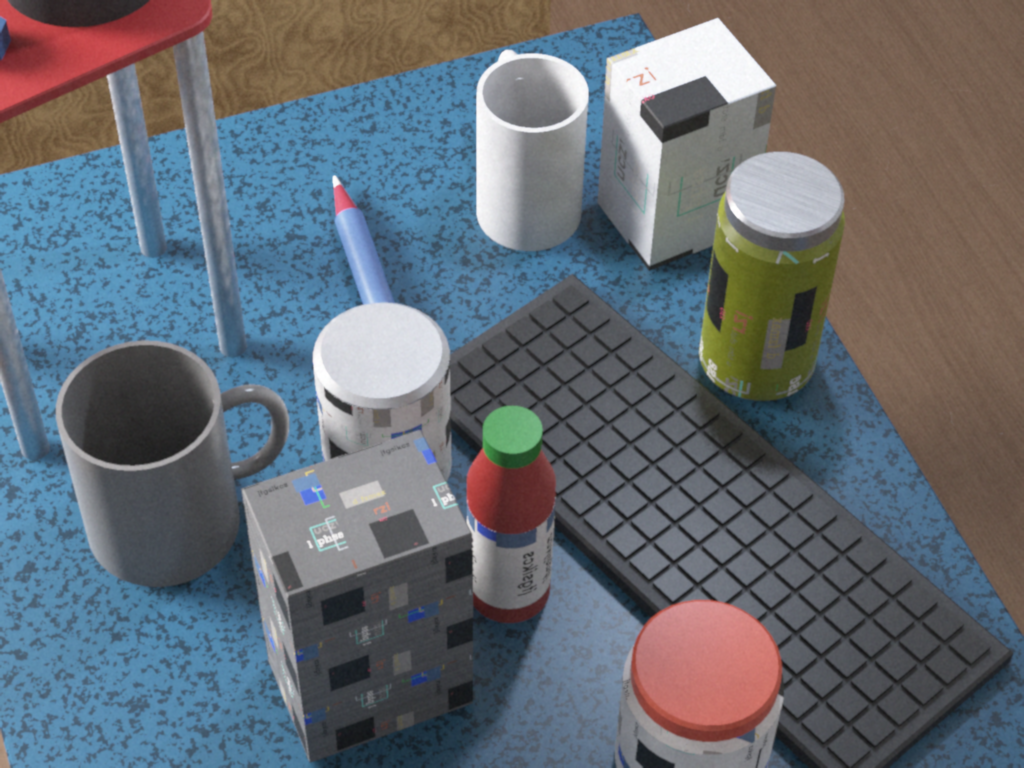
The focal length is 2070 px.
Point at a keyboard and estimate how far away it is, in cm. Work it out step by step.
Position in the image: (725, 527)
Opposite edges: (477, 336), (933, 728)
Span in the image = √((933 - 477)² + (728 - 336)²) = 601 px
Actual span ≈ 35.8 cm
Depth = focal length × actual span / span in the image = 2070 × 35.8 / 601 = 123.3 cm
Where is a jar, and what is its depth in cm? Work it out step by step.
Position in the image: (700, 690)
Opposite edges: (622, 684), (783, 684)
Span in the image = 783 - 622 = 161 px
Actual span ≈ 8.0 cm
Depth = focal length × actual span / span in the image = 2070 × 8.0 / 161 = 102.9 cm
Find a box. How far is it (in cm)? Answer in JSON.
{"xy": [364, 592], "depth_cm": 98.4}
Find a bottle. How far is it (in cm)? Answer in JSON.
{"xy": [511, 517], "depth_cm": 106.3}
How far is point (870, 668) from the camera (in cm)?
111.0
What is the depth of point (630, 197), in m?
1.286
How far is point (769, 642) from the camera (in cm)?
102.0
